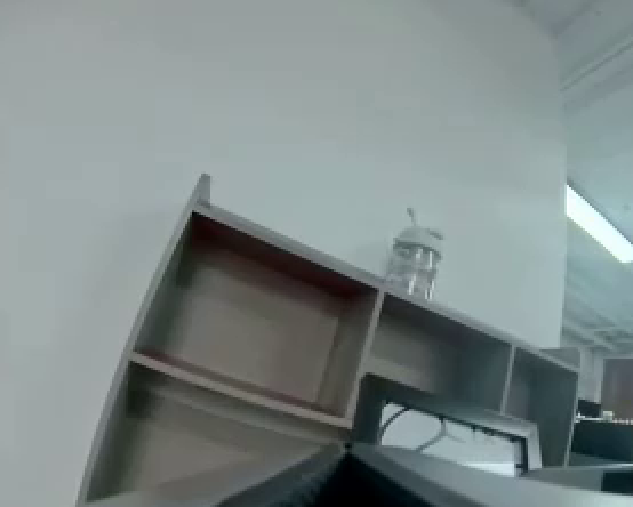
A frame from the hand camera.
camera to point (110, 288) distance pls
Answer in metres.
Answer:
0.522 metres.
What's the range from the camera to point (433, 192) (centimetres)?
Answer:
79.0 centimetres.
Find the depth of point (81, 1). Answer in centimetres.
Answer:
61.9 centimetres.
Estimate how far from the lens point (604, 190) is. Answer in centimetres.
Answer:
210.1 centimetres.
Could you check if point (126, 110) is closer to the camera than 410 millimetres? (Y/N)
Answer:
N.
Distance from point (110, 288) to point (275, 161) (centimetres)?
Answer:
38.3 centimetres.
